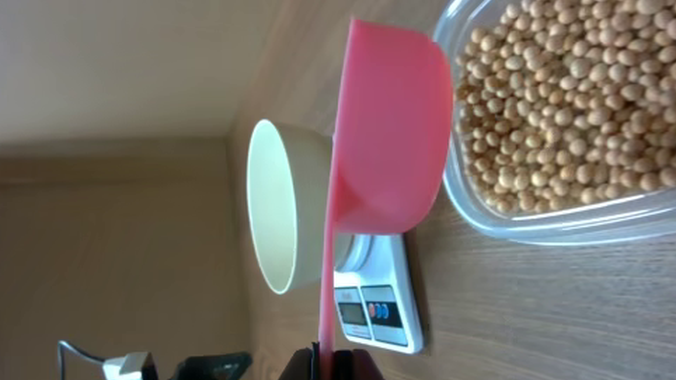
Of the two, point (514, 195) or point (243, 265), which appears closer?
point (514, 195)

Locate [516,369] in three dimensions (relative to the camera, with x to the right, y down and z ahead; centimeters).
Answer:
(11.5, 11.6, 29.0)

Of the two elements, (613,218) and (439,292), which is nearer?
(613,218)

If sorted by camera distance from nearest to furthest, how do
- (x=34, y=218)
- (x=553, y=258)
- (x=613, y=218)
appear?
(x=613, y=218), (x=553, y=258), (x=34, y=218)

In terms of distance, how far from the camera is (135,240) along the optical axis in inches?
43.82

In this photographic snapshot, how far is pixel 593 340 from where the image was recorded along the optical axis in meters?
0.237

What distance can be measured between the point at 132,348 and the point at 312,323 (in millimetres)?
634

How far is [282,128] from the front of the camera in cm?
39.7

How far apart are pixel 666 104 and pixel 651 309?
10.2cm

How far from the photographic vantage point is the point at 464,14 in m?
0.212

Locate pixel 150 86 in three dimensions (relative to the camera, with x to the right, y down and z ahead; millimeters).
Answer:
(-364, -202, 884)

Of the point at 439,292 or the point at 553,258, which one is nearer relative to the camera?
the point at 553,258

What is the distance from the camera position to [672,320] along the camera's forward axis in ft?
0.657

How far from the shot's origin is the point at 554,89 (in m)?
0.192

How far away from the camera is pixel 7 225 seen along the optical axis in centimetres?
103.6

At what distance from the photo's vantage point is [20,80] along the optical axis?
31.15 inches

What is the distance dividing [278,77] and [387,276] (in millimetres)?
443

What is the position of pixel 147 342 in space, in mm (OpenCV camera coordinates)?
(-462, 371, 1084)

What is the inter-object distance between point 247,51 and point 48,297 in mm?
752

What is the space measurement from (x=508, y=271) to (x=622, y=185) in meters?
0.136

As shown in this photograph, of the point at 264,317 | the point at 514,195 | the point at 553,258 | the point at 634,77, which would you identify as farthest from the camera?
the point at 264,317

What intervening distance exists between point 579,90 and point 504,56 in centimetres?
3.8

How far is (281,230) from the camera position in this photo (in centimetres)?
51.0
